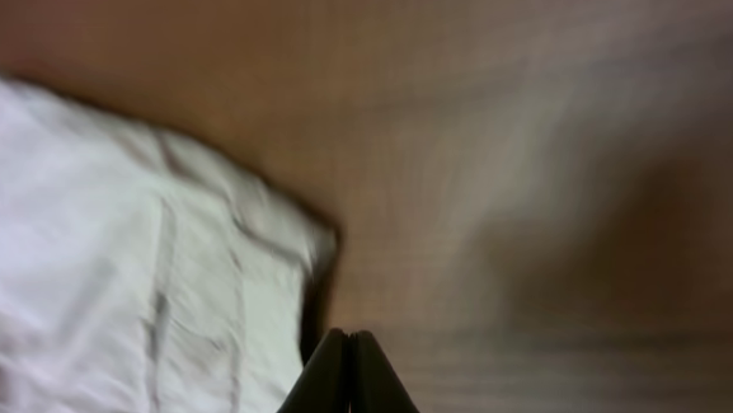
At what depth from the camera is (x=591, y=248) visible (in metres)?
0.141

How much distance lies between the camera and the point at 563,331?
0.148 meters

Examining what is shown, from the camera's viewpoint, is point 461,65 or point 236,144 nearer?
point 461,65

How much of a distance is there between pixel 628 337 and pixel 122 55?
0.291m

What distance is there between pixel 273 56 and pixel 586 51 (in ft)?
0.425

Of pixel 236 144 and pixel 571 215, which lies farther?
pixel 236 144

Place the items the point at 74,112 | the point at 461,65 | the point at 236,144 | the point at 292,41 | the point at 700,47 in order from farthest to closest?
the point at 74,112 > the point at 236,144 > the point at 292,41 > the point at 461,65 > the point at 700,47

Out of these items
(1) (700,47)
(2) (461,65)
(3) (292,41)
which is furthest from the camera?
(3) (292,41)

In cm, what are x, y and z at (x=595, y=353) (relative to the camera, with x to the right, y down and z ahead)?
(7.8, 5.0, 14.4)

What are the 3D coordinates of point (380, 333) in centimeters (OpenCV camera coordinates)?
(0.6, 5.6, 18.2)

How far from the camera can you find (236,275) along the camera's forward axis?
202 millimetres

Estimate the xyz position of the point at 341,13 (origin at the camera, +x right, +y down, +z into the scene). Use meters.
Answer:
(-0.011, -0.082, 0.173)

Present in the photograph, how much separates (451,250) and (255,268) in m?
0.093

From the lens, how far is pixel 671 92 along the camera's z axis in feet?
0.414

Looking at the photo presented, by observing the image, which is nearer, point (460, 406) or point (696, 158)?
point (696, 158)

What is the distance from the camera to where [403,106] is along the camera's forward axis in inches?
6.49

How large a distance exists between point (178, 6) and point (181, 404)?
221 mm

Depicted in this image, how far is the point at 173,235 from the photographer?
222 millimetres

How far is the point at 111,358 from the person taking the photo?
253 millimetres

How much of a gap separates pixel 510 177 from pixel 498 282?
39 millimetres

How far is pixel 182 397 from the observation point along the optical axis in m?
0.227

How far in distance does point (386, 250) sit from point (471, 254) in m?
0.035

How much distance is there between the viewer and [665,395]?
13.6cm
